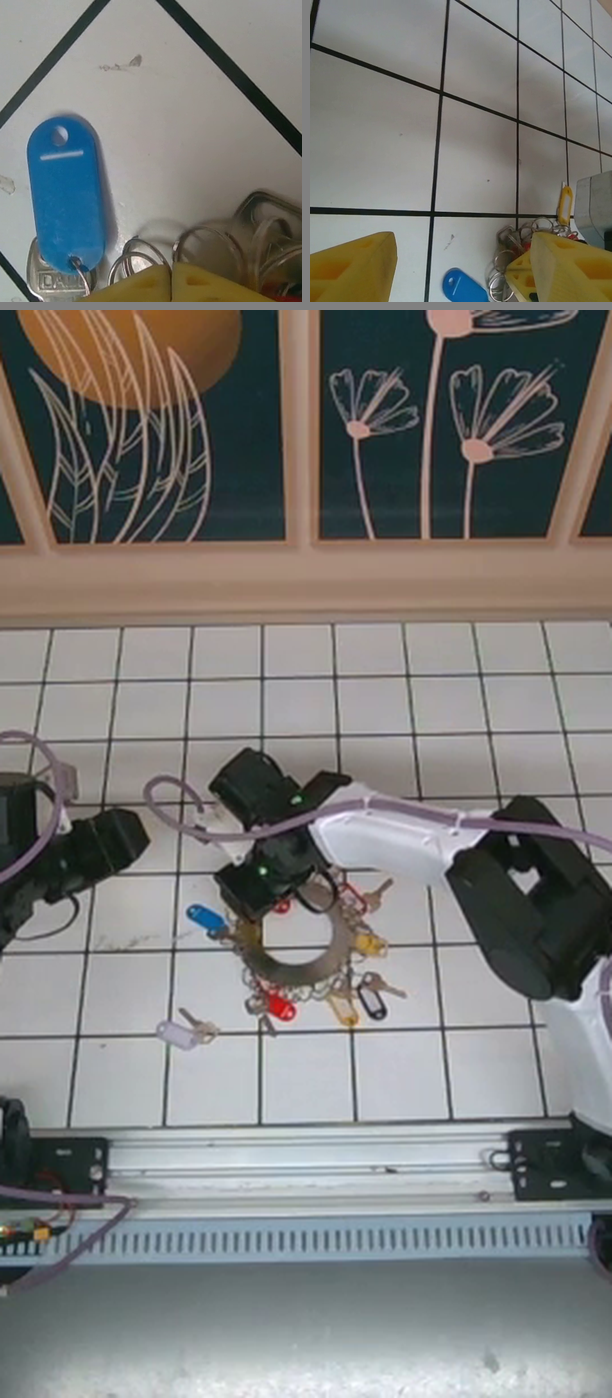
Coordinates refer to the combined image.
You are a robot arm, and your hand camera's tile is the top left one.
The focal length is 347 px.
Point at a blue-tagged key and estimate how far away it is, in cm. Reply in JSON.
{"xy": [66, 196], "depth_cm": 10.7}
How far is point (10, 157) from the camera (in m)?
0.115
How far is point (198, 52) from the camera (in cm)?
9.6
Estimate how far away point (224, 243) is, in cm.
10.0
